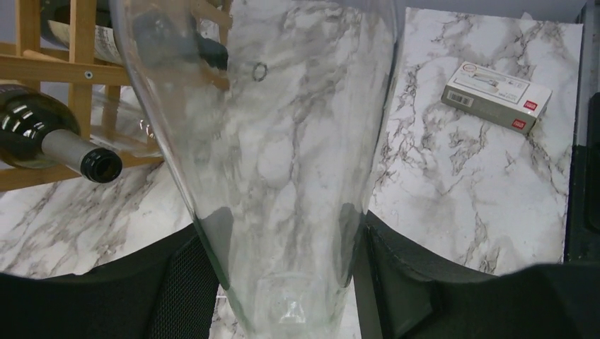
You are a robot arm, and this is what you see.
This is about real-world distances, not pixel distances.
distance from the spot at pixel <230, 312> to the spot at pixel <393, 290> is roughly 287 millimetres
In terms of distance to the camera, between the spot at pixel <141, 294> and the spot at pixel <115, 195> the larger belongs to the spot at pixel <115, 195>.
Going straight from the spot at pixel <213, 268> to the spot at pixel <35, 191> covers 504 millimetres.
The actual distance between the spot at pixel <201, 255> and the spot at pixel <141, 294> is close to 37 millimetres.
